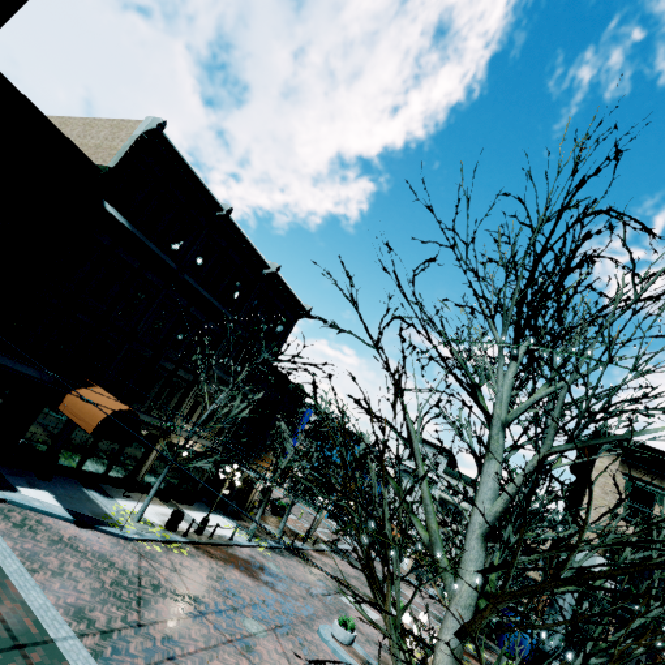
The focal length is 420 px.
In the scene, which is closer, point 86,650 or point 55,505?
point 86,650

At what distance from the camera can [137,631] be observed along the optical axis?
11018 mm

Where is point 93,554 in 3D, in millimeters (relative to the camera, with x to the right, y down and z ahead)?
(-7847, 7210, 13497)

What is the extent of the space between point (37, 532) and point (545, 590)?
49.9ft

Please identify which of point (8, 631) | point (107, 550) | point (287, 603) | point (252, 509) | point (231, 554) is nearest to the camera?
point (8, 631)

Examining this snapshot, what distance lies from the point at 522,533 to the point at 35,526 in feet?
51.2

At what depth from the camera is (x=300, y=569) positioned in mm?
25178

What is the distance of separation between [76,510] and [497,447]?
665 inches

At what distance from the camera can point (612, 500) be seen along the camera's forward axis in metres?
21.2

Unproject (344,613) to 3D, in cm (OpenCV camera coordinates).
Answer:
(56, 1433, 2180)

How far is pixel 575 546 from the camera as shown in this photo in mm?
3013

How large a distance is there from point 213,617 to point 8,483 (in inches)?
342

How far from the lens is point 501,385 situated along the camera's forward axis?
14.6ft

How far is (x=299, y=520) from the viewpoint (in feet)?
132

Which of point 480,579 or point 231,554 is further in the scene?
point 231,554

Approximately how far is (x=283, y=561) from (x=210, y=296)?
16046 millimetres

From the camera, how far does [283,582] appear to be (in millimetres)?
21238

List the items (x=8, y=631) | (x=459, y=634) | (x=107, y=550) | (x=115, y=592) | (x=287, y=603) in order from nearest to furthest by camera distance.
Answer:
(x=459, y=634)
(x=8, y=631)
(x=115, y=592)
(x=107, y=550)
(x=287, y=603)

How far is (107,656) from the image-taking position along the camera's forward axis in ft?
31.4

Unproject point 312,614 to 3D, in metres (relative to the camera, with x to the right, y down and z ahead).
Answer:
(-0.97, 12.66, 19.12)

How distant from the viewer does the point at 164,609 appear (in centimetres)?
1276

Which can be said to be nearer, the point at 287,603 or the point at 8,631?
the point at 8,631

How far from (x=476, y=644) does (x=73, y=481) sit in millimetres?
20432
